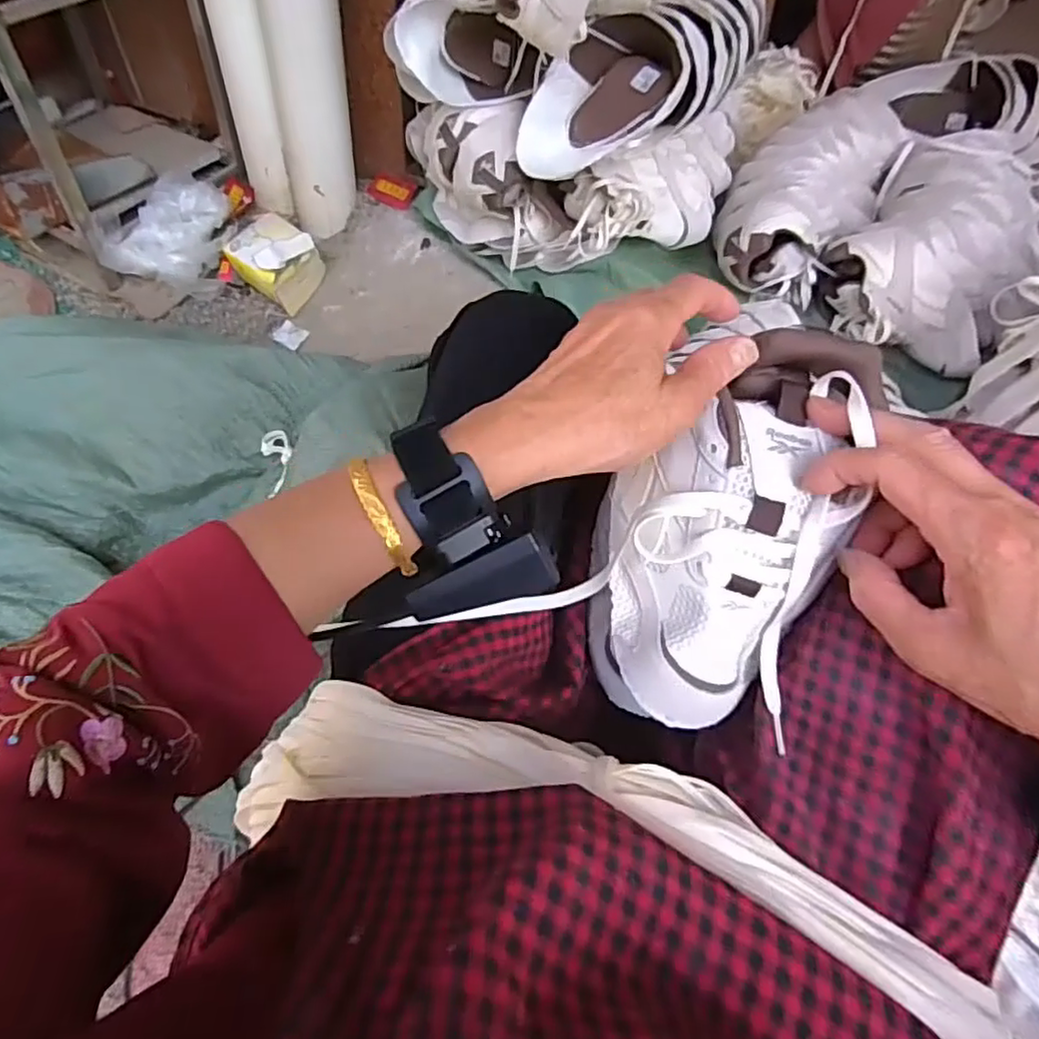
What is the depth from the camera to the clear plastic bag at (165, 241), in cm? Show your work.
Opposite edges: (104, 235), (216, 267)
Physical span across the line of sight: about 19.5 cm
Span in the image = sqrt((216 - 104)^2 + (267 - 235)^2) = 116 px
Focal length: about 640 px
Distance from the camera = focal length * physical span / span in the image = 640 * 19.5 / 116 = 107.6 cm
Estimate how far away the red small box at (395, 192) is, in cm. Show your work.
Opposite edges: (366, 185), (415, 198)
Physical span across the line of sight: about 8.9 cm
Span in the image = sqrt((415 - 366)^2 + (198 - 185)^2) = 51 px
Distance from the camera = focal length * physical span / span in the image = 640 * 8.9 / 51 = 111.7 cm
